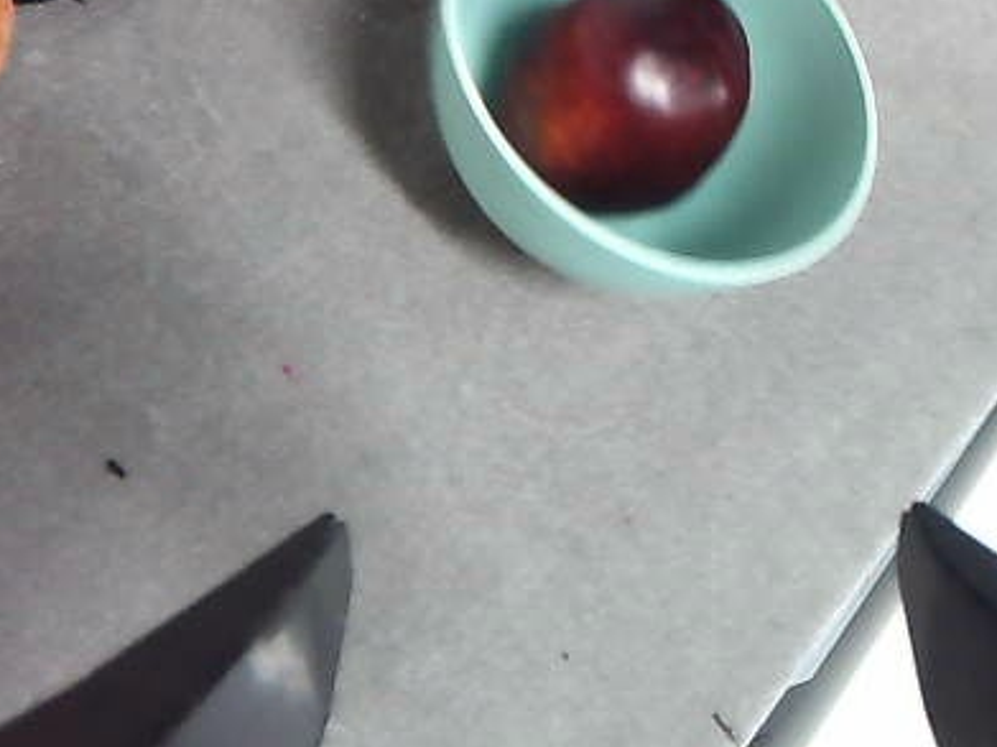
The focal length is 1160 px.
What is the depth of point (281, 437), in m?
0.276
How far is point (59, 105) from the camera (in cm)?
28.4
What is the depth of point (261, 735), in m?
0.099
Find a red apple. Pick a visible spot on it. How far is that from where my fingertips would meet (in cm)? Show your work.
Where the fingertips would meet: pixel (637, 542), depth: about 12.3 cm
Red apple: pixel (628, 95), depth: about 29.0 cm
Ahead = object depth - fingertip depth = 29.0 - 12.3 = 16.7 cm
Right of the fingertips: about -0.1 cm
Down from the fingertips: about -7.2 cm
Straight-line distance = sqrt(ahead^2 + right^2 + down^2) = sqrt(16.7^2 + (-0.1)^2 + (-7.2)^2) = 18.2 cm
